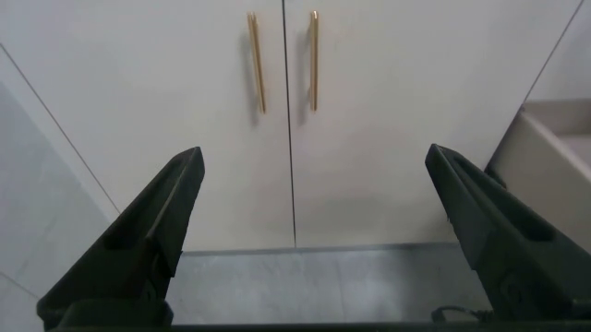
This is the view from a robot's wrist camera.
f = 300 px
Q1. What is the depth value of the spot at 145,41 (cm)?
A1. 43.6 cm, roughly.

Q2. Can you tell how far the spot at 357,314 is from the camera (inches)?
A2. Maybe 32.5 in.

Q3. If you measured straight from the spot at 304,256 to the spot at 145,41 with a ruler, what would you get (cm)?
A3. I'd say 73.4 cm.

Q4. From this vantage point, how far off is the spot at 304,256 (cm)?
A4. 95.4 cm, roughly.

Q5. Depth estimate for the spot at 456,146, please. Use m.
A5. The camera is 0.607 m from the spot at 456,146.

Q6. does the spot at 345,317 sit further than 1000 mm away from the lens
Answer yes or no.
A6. No.

